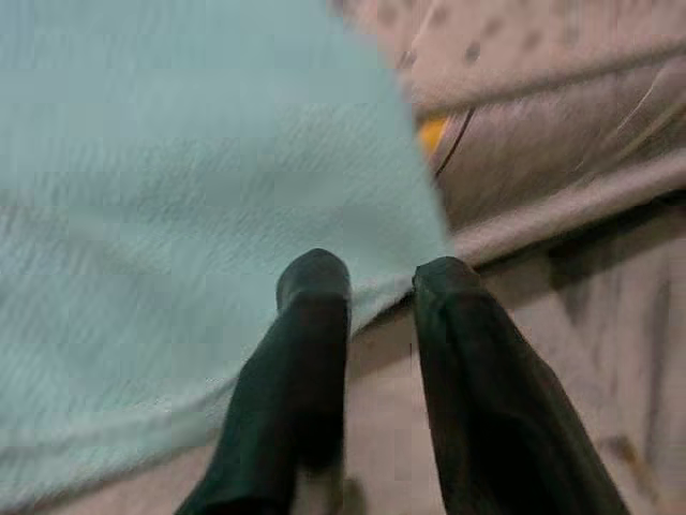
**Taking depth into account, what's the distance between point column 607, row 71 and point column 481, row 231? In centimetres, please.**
approx. 8.6 centimetres

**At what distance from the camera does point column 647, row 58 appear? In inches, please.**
approx. 7.3 inches

